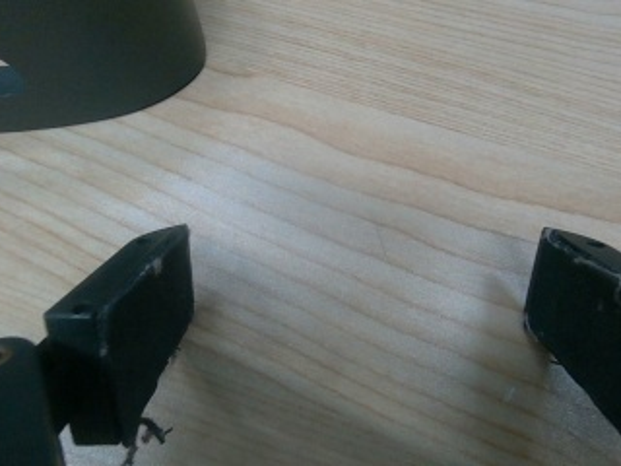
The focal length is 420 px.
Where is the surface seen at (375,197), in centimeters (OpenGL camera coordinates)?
(1.8, 1.0, -11.6)

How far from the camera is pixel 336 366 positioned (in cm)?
9.6

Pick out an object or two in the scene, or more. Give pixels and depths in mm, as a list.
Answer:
- corner shelf (53, 66): 112 mm

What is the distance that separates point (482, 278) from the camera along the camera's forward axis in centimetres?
10.5

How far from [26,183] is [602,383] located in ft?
0.476

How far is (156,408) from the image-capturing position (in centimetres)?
9.3

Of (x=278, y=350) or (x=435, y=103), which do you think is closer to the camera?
(x=278, y=350)

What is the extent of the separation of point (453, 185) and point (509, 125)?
3.0 cm

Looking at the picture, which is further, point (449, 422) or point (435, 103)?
point (435, 103)

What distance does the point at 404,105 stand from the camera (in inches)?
5.19

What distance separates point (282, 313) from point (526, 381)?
0.189 feet

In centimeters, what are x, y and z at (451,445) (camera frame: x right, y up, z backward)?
(3.0, -4.5, -8.8)

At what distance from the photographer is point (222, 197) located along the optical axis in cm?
11.7

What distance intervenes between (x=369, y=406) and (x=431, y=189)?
2.36 inches

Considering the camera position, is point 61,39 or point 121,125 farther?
point 121,125

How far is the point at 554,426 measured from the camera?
0.089 m

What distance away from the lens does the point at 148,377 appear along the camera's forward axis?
2.76 inches

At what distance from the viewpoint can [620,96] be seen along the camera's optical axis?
0.435 feet
